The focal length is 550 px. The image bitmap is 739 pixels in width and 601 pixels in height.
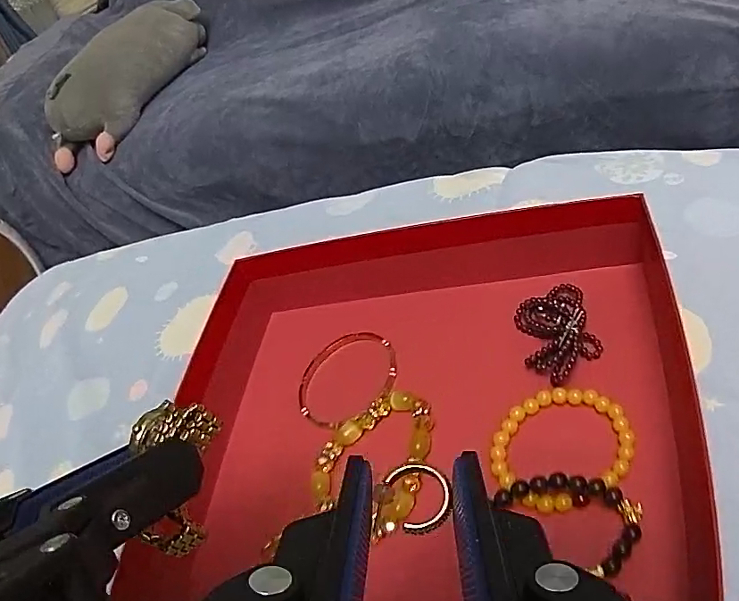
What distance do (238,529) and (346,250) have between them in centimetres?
16.3

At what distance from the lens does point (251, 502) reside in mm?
268

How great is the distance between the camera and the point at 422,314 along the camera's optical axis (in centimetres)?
31.4

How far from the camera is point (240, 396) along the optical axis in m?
0.320

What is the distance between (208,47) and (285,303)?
3.673 ft

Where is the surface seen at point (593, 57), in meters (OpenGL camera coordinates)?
(0.298, 0.337, -0.659)

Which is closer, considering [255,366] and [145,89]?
[255,366]

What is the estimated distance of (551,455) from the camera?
227mm

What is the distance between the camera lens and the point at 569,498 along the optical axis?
0.674ft

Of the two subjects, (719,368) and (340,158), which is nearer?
(719,368)

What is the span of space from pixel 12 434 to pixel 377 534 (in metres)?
0.365

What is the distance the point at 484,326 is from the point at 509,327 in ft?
0.046

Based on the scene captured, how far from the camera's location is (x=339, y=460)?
10.55 inches

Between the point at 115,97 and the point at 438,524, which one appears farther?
the point at 115,97

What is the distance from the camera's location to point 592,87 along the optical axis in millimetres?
675

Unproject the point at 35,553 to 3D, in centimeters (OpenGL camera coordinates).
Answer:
(-6.2, -4.4, -8.0)

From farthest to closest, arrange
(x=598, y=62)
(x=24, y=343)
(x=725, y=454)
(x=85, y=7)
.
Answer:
(x=85, y=7)
(x=598, y=62)
(x=24, y=343)
(x=725, y=454)

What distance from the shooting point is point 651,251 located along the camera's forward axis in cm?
24.3

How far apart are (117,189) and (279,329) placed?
32.13 inches

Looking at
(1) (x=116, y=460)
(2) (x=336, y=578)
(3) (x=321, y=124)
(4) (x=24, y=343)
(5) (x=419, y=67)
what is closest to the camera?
(2) (x=336, y=578)

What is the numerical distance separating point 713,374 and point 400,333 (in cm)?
16.9

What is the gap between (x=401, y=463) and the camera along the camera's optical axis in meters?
0.253

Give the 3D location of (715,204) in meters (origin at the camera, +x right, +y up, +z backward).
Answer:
(0.211, 0.063, -0.290)
